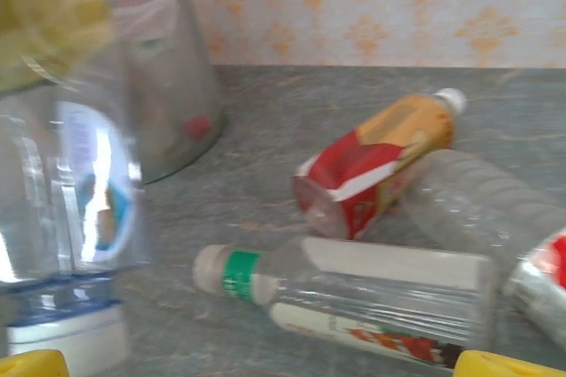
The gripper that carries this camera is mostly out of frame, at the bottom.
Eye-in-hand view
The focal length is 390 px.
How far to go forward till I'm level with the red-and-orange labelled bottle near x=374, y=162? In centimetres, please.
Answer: About 22.2 cm along the axis.
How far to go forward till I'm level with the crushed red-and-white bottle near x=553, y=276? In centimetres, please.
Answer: About 10.5 cm along the axis.
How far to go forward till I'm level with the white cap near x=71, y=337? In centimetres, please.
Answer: About 2.1 cm along the axis.
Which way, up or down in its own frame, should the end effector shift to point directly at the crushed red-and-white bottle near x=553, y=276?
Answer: Move down.
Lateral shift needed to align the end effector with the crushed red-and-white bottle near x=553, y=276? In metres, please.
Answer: 0.158 m right, approximately.
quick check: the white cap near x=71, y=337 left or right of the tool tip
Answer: For the white cap near x=71, y=337, it's left.
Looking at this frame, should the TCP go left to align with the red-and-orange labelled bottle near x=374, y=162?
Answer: No
